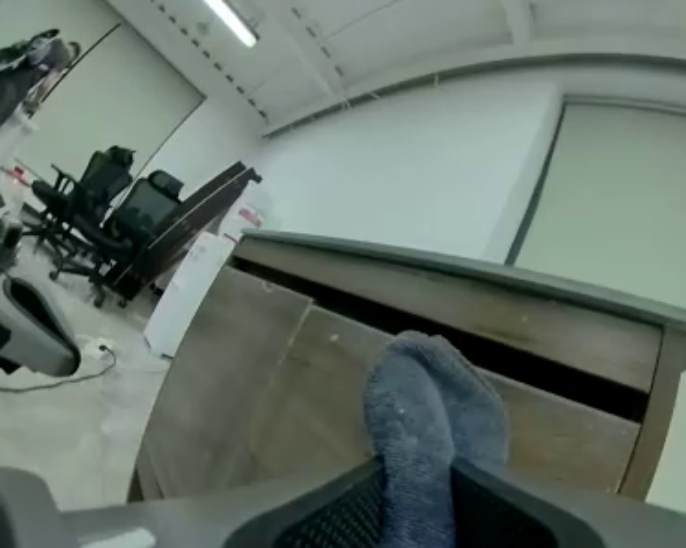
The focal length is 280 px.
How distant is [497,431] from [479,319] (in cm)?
13.4

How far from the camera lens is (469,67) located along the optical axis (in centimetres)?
165.1

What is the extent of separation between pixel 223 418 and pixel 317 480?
370 millimetres

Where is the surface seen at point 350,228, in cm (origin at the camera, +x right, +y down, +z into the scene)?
(3.4, -22.8, 142.5)

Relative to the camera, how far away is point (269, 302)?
44.1cm

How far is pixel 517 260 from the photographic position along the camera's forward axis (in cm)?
94.3

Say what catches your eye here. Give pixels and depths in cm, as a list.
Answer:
- locker (240, 396): 37.1 cm
- cloth (420, 403): 9.5 cm

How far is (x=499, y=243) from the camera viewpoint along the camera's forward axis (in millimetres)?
929

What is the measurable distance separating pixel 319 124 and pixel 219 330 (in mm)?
2961

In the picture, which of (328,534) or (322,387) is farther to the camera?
(322,387)

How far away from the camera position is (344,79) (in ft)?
8.519

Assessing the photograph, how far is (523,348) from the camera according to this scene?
0.555 feet

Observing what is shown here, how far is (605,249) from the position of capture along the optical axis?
71.3cm

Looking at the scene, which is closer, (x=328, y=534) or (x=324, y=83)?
(x=328, y=534)

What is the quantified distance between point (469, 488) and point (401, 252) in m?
0.245

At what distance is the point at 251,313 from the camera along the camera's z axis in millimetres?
461

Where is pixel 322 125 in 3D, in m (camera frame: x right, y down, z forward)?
(-0.255, -1.513, 2.809)

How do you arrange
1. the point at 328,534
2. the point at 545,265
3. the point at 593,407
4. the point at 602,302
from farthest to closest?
the point at 545,265
the point at 602,302
the point at 593,407
the point at 328,534
